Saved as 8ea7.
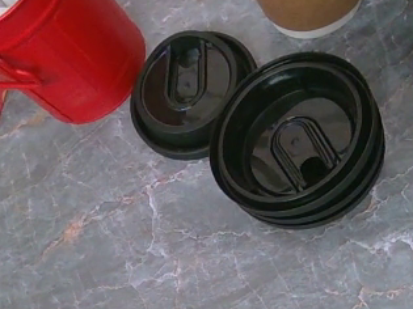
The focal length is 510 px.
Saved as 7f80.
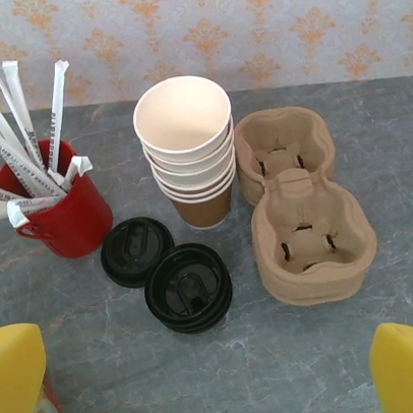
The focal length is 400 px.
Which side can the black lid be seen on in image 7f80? left
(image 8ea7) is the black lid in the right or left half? right
